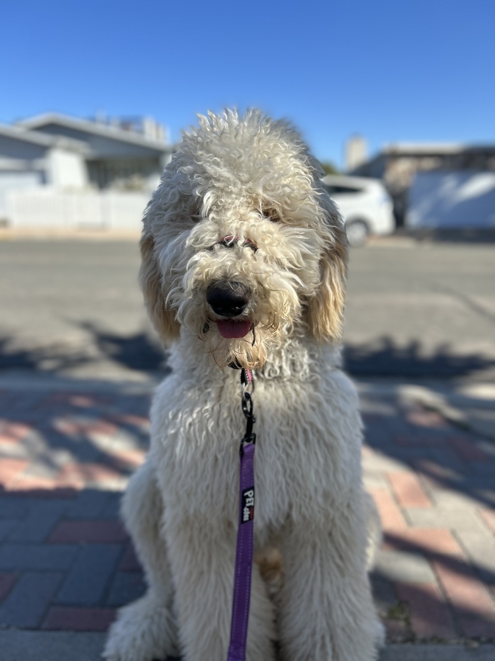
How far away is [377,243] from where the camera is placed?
16453mm

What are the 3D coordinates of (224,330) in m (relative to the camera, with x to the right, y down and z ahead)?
(-0.06, 0.00, 1.34)

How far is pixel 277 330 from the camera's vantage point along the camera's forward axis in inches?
55.0

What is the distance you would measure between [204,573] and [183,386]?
66cm

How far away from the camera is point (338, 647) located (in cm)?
174

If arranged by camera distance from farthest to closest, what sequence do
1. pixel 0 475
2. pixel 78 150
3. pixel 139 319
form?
pixel 78 150
pixel 139 319
pixel 0 475

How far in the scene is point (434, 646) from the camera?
1.88 m

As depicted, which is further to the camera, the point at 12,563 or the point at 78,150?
the point at 78,150

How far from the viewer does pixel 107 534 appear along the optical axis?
255 centimetres

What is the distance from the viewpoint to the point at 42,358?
5.23 meters

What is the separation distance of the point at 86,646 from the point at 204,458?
1.00m

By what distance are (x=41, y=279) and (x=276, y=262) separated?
29.7 feet

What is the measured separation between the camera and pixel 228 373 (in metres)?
1.64

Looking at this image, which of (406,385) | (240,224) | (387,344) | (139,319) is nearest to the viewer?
(240,224)

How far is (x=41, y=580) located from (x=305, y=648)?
1227 millimetres

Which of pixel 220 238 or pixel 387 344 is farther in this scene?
pixel 387 344

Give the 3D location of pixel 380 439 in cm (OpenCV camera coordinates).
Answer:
(93, 77, 347)

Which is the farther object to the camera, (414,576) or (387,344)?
(387,344)

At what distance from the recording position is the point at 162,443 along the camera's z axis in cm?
170

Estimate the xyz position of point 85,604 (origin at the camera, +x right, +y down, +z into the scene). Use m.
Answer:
(-0.70, 1.18, 2.13)

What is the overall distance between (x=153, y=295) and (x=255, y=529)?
866 millimetres

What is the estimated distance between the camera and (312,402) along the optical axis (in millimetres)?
1642

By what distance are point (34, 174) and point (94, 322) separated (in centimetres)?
1932
